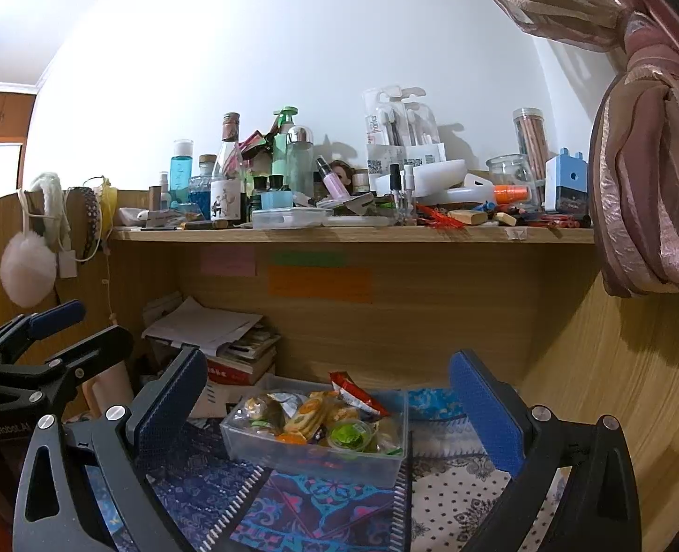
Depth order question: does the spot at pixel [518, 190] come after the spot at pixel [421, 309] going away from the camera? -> No.
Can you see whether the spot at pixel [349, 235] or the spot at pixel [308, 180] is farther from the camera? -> The spot at pixel [308, 180].
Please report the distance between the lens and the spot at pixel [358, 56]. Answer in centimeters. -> 44.8cm.
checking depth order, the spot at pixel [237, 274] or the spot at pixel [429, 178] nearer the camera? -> The spot at pixel [429, 178].
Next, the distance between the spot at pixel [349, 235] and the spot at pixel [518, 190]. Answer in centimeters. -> 19.6cm.
